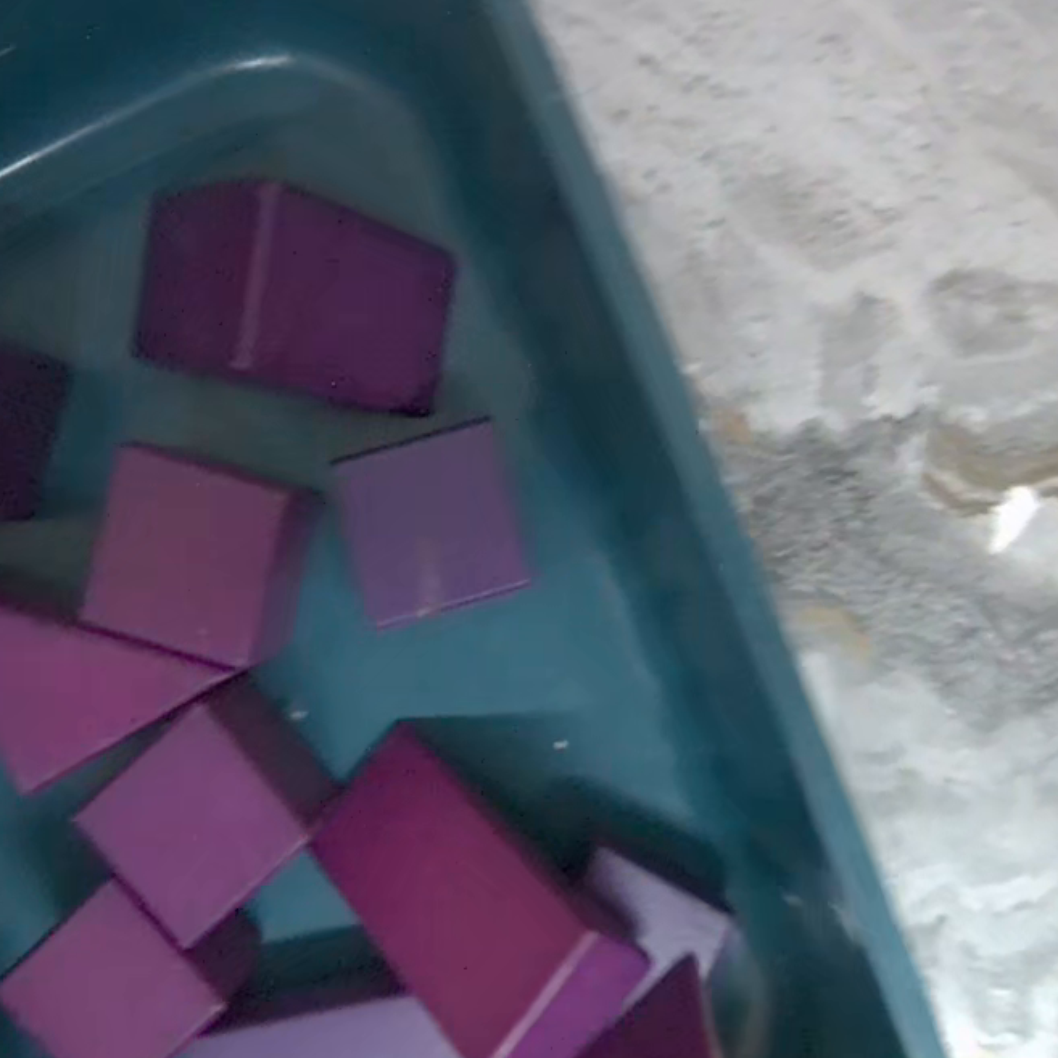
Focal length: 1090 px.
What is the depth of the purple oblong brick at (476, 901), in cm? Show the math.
True span ≈ 3.0 cm
Edges: (403, 981), (527, 847)
Apparent span = √((527 − 403)² + (981 − 847)²) = 183 px
Depth = focal length × true span / apparent span = 1090 × 3.0 / 183 = 17.9 cm
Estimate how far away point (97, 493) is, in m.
0.207
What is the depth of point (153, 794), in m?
0.181
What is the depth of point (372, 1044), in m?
0.199
